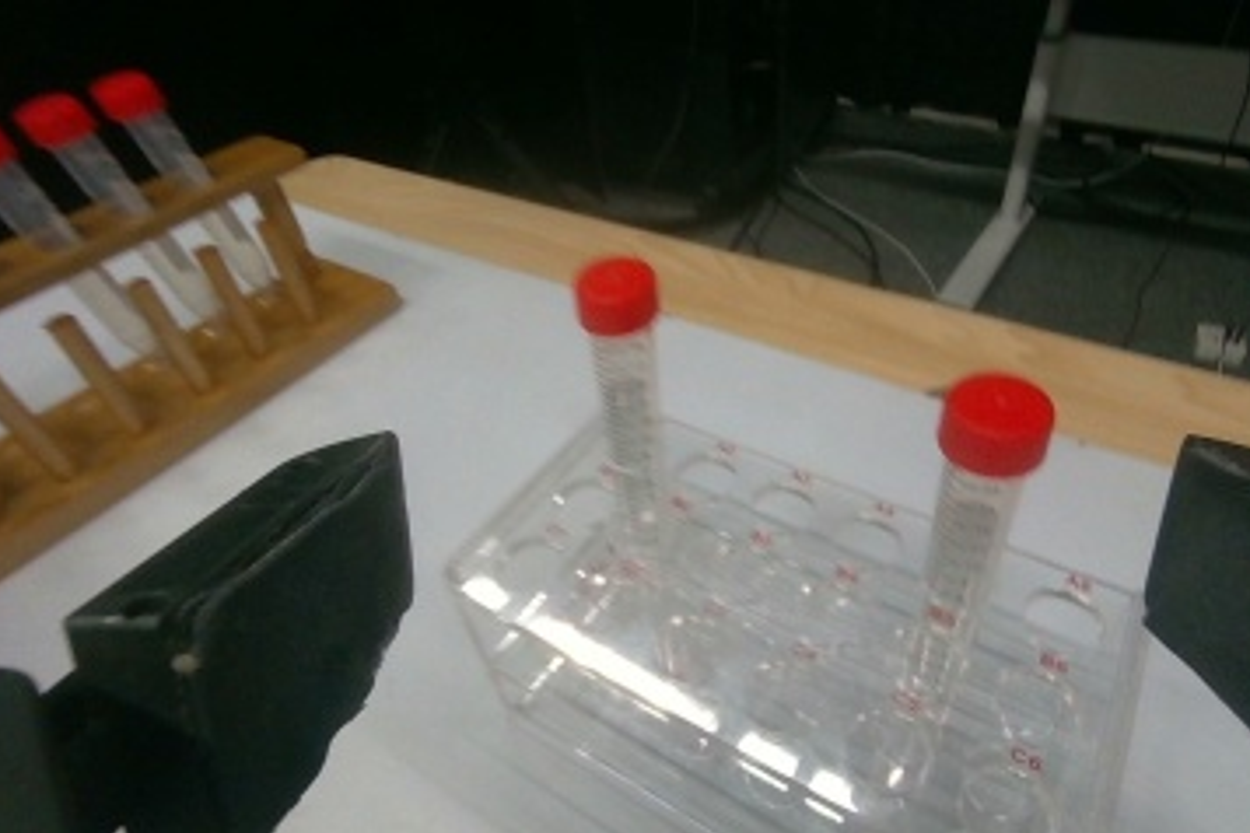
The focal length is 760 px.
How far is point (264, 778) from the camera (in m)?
0.063
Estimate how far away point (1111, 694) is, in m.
0.160
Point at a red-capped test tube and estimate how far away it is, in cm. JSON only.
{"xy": [124, 92], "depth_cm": 30.6}
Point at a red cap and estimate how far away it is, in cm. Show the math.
Pixel: (996, 407)
Edge pixels: (942, 414), (1048, 435)
Span in pixels = √((1048 − 942)² + (435 − 414)²) = 108 px
Real span ≈ 1.9 cm
Depth = focal length × real span ÷ span in pixels = 760 × 1.9 ÷ 108 = 13.4 cm
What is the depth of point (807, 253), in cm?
159.6
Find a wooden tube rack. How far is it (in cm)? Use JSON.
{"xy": [78, 449], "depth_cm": 31.9}
